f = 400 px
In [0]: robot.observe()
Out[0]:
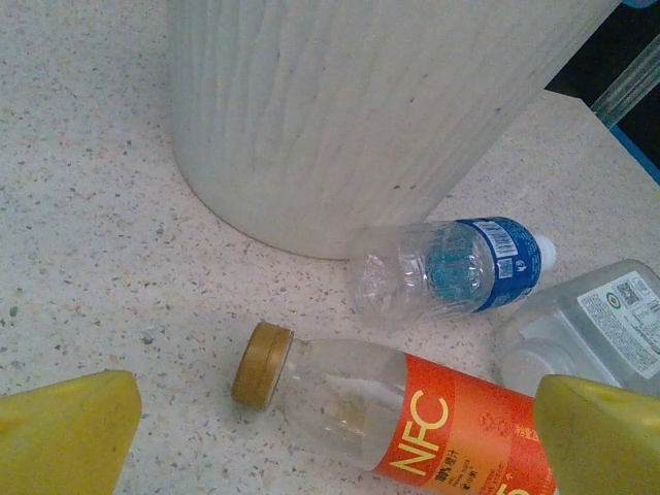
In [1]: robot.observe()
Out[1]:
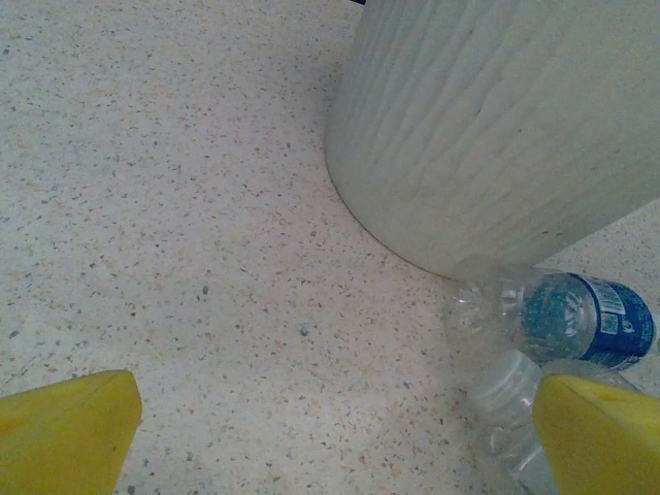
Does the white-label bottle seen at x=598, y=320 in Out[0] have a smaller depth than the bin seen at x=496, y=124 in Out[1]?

No.

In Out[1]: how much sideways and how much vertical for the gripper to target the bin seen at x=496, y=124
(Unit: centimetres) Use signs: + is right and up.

+7.5, +3.9

